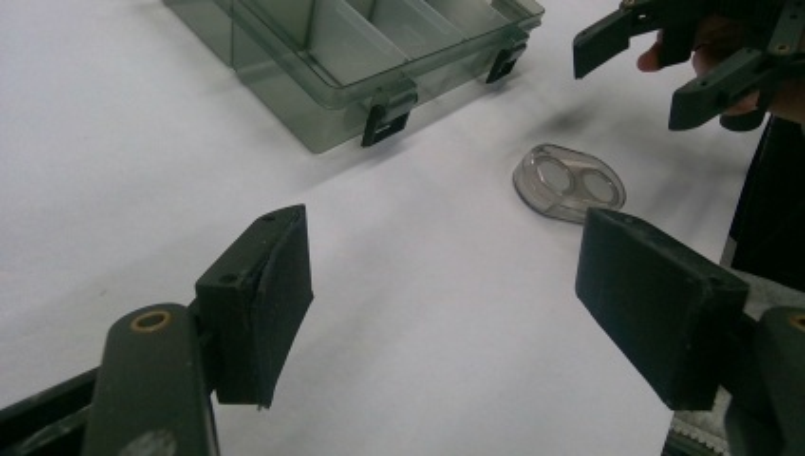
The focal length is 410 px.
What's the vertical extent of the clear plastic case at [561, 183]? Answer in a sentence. It's 17 millimeters tall.
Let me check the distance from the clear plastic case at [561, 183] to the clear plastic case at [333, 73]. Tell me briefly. About 136 millimeters.
